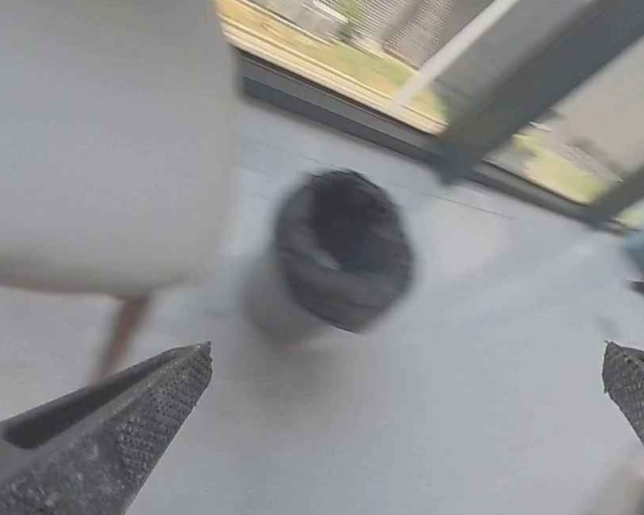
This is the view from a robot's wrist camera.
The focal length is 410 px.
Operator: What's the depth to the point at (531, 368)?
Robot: 117.4cm from the camera.
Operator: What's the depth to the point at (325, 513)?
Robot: 64.9cm from the camera.
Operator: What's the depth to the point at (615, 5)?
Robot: 83.3cm from the camera.
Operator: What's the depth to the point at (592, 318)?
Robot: 164.4cm from the camera.
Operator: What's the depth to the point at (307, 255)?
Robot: 55.1cm from the camera.
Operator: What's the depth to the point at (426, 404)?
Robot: 87.7cm from the camera.
